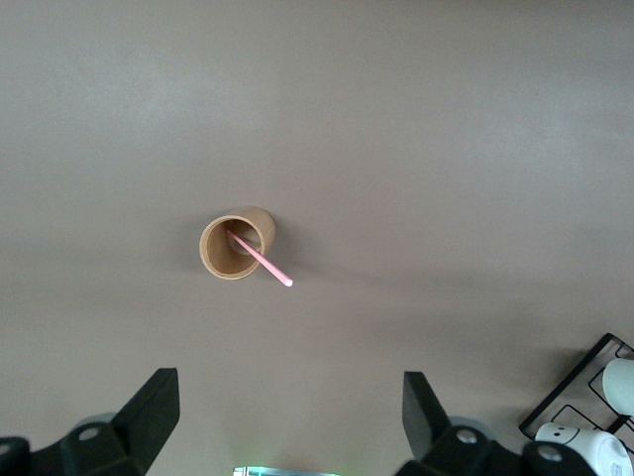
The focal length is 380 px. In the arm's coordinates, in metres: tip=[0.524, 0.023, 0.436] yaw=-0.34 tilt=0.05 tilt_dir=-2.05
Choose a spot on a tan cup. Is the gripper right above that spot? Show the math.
Tan cup: at (225, 258)
Spot straight below the gripper: (311, 232)
Offset right in the image: about -0.120 m
Offset up in the image: about -0.026 m
Image right, in the arm's axes = (cos(yaw), sin(yaw)) = (cos(-0.34), sin(-0.34)) = (0.943, -0.333)
Image up, in the arm's axes = (-sin(yaw), cos(yaw)) = (0.333, 0.943)
Move = offset right * image right + offset up * image up = -0.120 * (0.943, -0.333) + (-0.026) * (0.333, 0.943) = (-0.122, 0.015) m
Target = tip + move = (0.524, 0.023) + (-0.122, 0.015) = (0.402, 0.038) m
Distance to move = sqrt((-0.122)^2 + 0.015^2) = 0.123 m
Lined up (within 0.02 m)? 0.123 >= 0.02, so no
